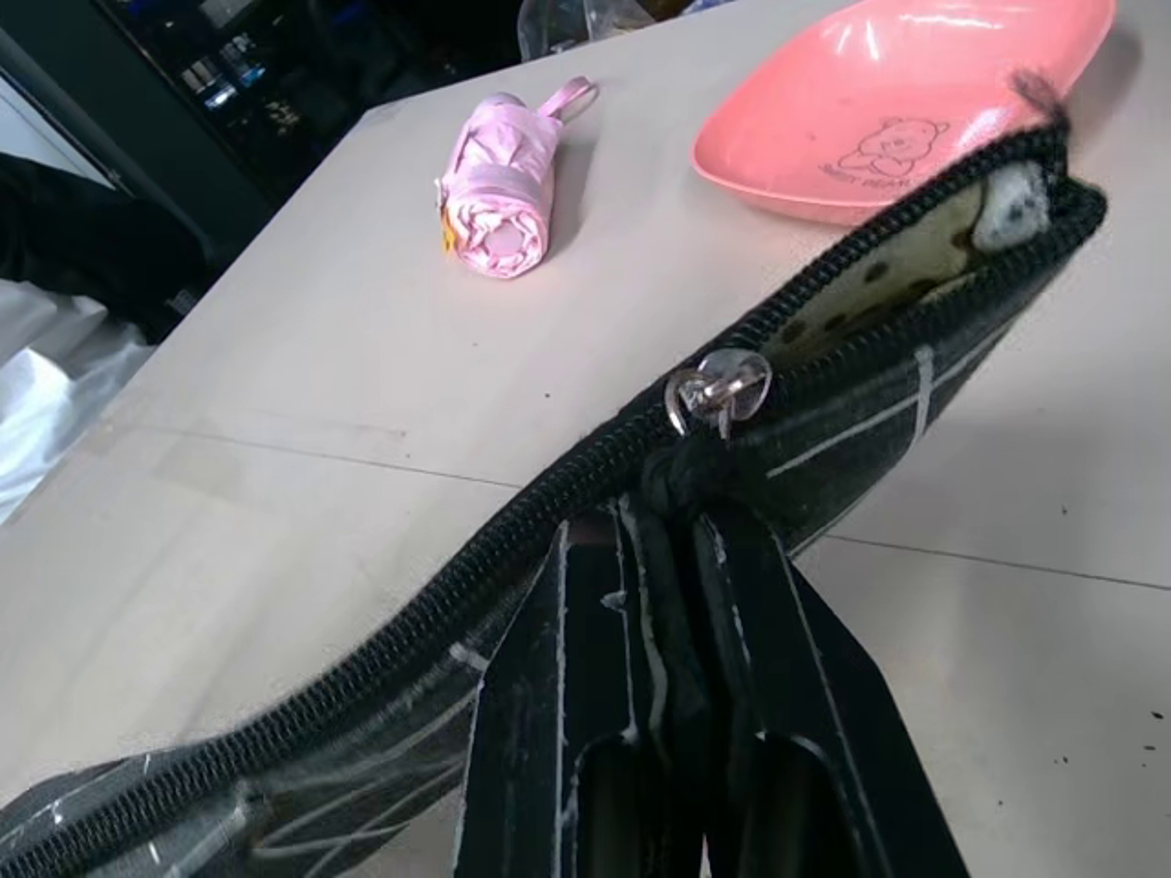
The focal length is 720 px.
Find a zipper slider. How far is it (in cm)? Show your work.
Pixel: (725, 392)
Endpoints: (665, 395), (765, 395)
Span in the image = 765 - 665 = 100 px
True span ≈ 1.2 cm
Depth = focal length * true span / span in the image = 720 * 1.2 / 100 = 8.6 cm
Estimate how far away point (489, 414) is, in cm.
32.5
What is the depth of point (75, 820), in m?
0.100
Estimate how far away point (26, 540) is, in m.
0.494
